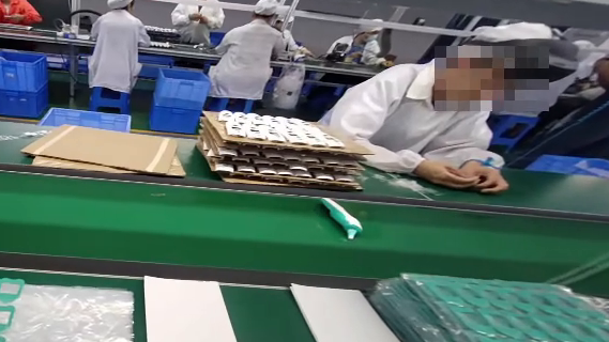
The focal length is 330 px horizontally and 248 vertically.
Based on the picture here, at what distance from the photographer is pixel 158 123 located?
293.2 cm

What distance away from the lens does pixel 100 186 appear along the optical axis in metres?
0.60

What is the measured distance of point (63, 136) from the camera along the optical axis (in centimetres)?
72.9

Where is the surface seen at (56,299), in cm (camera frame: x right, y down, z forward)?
(-26.0, 19.5, 29.8)

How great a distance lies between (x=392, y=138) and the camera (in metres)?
1.47

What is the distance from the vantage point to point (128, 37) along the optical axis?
2751 mm

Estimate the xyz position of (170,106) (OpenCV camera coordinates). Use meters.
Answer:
(-1.018, -0.764, 2.846)

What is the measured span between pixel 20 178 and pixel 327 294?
1.993 ft

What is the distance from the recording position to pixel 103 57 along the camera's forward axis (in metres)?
2.75

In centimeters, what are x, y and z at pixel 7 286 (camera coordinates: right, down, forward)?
(-31.9, 17.5, 27.7)

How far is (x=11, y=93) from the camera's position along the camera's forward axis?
2215 mm

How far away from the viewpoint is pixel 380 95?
133.8 cm

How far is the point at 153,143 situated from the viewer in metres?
0.89
